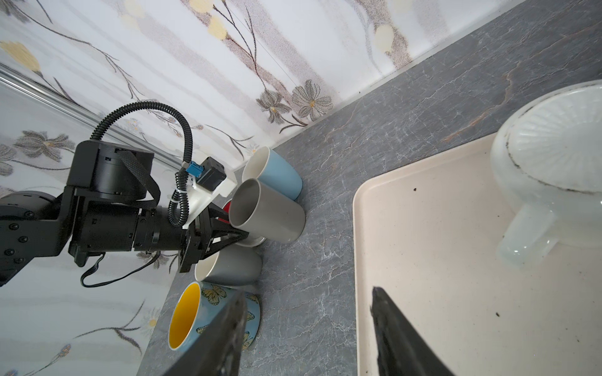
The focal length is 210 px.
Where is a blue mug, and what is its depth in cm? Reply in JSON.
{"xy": [266, 167], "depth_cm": 38.3}
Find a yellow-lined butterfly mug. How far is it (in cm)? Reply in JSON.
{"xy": [203, 299], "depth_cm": 31.1}
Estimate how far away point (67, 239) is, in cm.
23.5
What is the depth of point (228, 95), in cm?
56.7
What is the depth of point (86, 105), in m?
0.650
